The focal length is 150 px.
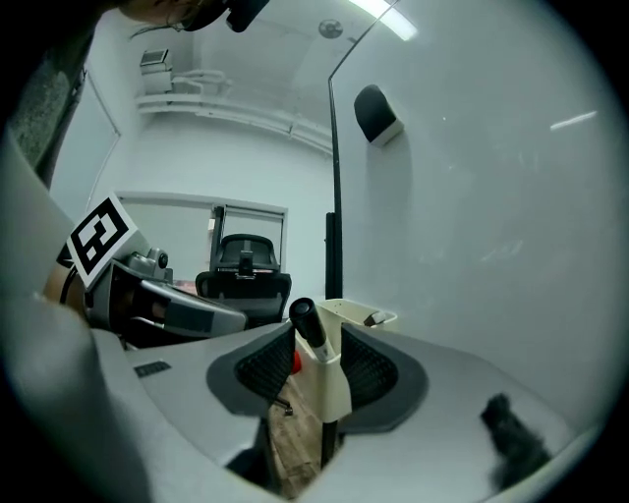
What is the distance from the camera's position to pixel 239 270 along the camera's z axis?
674mm

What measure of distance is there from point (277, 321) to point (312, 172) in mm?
1972

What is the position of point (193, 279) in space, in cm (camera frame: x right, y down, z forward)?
(-140.8, 31.4, 137.4)

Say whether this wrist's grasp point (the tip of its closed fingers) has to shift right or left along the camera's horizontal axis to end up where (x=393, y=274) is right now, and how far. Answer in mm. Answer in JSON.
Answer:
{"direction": "right", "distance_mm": 98}

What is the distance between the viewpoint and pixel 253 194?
5.304ft

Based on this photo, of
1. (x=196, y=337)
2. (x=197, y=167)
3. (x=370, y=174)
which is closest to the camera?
(x=196, y=337)

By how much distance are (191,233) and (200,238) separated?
0.397ft

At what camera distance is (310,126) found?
5.213 feet

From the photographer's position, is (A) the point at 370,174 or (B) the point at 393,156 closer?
(B) the point at 393,156

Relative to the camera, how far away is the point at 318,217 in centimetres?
202.0

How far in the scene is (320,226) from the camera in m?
2.026

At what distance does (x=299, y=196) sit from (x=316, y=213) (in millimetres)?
330

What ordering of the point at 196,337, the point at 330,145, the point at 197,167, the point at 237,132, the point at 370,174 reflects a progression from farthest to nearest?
the point at 330,145 > the point at 237,132 > the point at 197,167 > the point at 370,174 > the point at 196,337

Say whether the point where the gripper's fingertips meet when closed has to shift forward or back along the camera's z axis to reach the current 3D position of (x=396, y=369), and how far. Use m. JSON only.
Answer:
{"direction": "back", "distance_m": 0.061}

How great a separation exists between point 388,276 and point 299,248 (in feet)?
5.668

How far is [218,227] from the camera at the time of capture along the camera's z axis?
1.535m

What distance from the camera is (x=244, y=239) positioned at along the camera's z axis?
734mm

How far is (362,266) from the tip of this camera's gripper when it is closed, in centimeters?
13.6

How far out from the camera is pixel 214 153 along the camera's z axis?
4.546 feet

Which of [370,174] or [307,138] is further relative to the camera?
[307,138]

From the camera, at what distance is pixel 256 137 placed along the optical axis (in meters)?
1.620

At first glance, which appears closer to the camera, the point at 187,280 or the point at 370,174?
the point at 370,174

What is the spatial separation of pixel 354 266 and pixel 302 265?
1668 millimetres

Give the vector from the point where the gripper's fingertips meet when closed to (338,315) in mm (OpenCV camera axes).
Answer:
(34, 29, 73)

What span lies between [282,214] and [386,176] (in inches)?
72.38

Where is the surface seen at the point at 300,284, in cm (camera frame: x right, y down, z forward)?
(-22.1, 41.5, 184.5)

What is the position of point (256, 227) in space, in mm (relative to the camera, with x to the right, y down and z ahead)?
(-765, -303, 1749)
